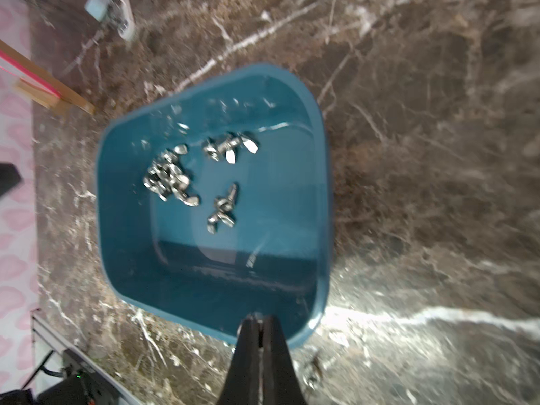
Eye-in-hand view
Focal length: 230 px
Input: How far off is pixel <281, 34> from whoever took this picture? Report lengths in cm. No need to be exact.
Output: I'd estimate 20 cm.
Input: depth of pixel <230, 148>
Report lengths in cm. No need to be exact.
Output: Looks like 22 cm.
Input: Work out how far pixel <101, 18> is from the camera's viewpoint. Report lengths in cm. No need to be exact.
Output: Approximately 27 cm.
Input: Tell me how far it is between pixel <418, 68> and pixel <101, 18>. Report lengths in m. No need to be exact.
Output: They're about 0.36 m apart.
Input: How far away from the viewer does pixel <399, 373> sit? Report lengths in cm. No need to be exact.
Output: Somewhere near 17 cm.
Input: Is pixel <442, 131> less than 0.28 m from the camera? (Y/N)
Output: Y
